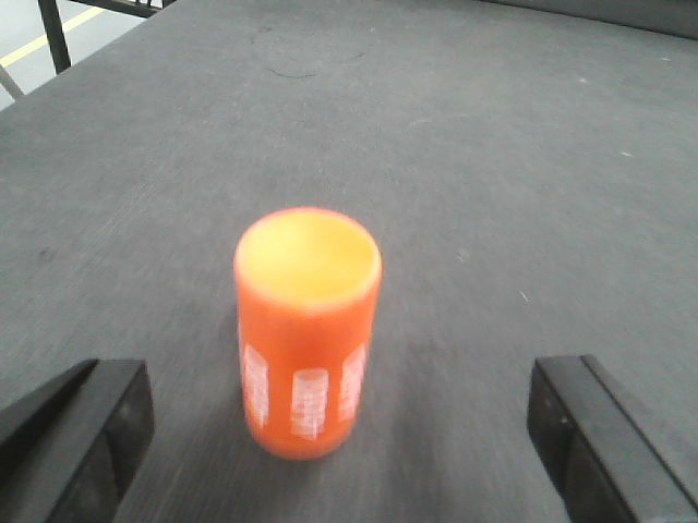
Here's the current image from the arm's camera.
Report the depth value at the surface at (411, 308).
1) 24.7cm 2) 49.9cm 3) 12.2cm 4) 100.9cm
1) 24.7cm
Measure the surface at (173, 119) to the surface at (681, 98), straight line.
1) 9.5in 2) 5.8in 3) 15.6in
3) 15.6in
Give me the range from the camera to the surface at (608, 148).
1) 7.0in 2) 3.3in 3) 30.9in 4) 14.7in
4) 14.7in
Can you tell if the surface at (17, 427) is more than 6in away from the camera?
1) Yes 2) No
2) No
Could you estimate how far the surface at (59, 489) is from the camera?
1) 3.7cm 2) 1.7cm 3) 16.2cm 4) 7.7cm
4) 7.7cm
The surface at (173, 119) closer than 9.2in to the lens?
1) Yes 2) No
2) No
